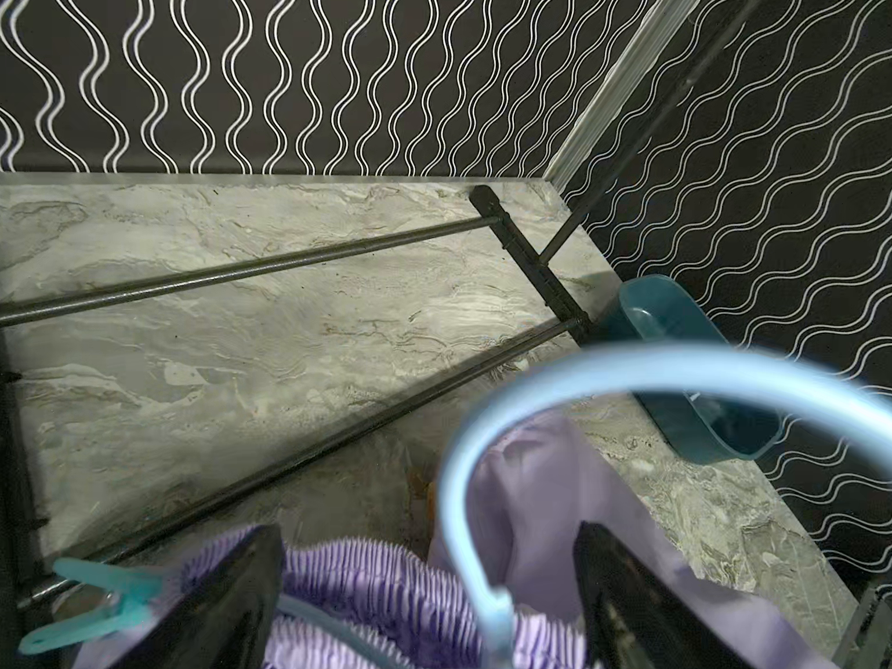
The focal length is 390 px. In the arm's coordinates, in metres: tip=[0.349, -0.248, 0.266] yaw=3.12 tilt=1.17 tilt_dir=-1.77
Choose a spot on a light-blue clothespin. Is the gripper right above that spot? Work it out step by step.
Light-blue clothespin: pixel (134, 583)
Going straight down, the gripper lands at: (303, 619)
Gap right in the picture ≈ -0.090 m
Gap up in the picture ≈ 0.006 m
Picture right, in the arm's axes = (cos(yaw), sin(yaw)) = (cos(3.12), sin(3.12)) = (-1.000, 0.022)
Picture up, in the arm's axes = (-sin(yaw), cos(yaw)) = (-0.022, -1.000)
Move = gap right × picture right + gap up × picture up = -0.090 × (-1.000, 0.022) + 0.006 × (-0.022, -1.000) = (0.090, -0.008) m
Goal = tip + move = (0.349, -0.248) + (0.090, -0.008) = (0.439, -0.256) m
Distance to move = √(0.090² + (-0.008)²) = 0.090 m
Lined up (within 0.02 m)? 0.090 ≥ 0.02, so no
